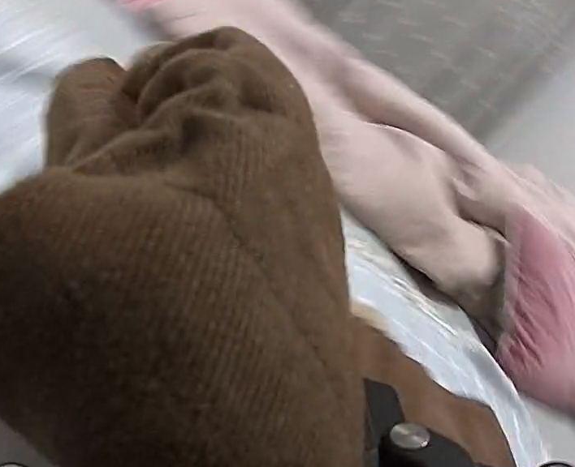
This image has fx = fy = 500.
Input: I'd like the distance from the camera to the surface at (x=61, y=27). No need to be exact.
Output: 54 cm
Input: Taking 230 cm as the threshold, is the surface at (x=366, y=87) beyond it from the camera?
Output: no
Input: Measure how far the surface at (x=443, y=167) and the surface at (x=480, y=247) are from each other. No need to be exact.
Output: 17 cm
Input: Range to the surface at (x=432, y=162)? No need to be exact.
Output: 93 cm
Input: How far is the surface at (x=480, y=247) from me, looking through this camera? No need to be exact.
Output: 93 cm
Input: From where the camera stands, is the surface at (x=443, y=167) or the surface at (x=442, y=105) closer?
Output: the surface at (x=443, y=167)
